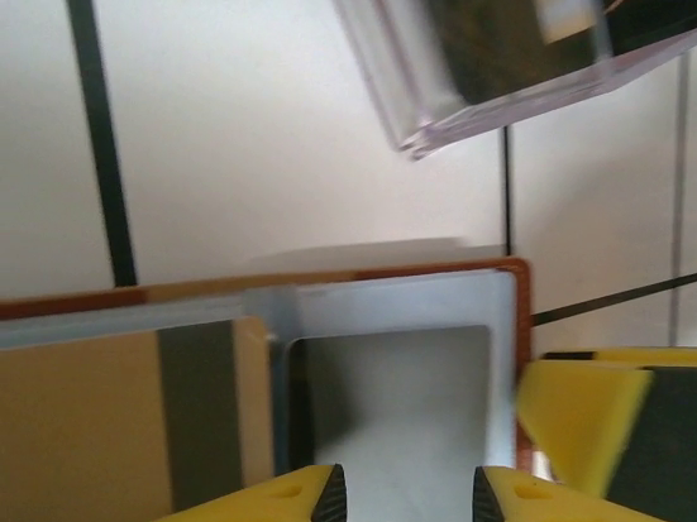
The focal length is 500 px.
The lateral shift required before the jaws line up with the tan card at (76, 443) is 50 mm left.
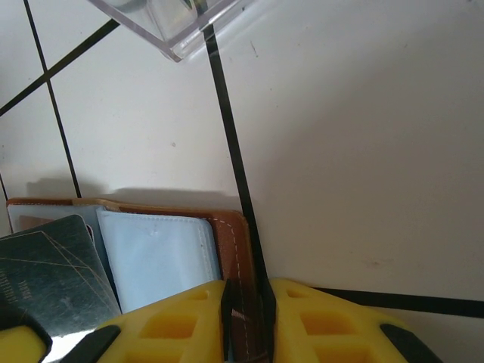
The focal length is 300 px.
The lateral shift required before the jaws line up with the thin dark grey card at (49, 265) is 87 mm left.
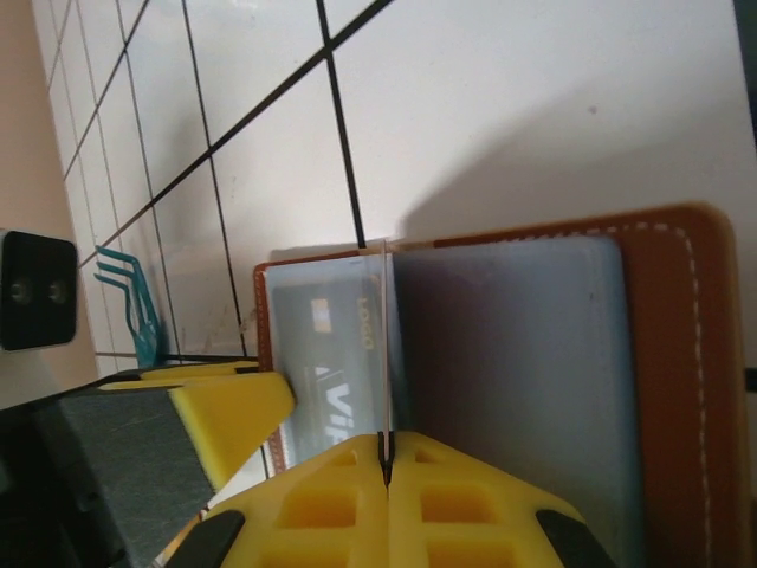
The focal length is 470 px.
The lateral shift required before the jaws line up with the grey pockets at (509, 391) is 26 mm right.
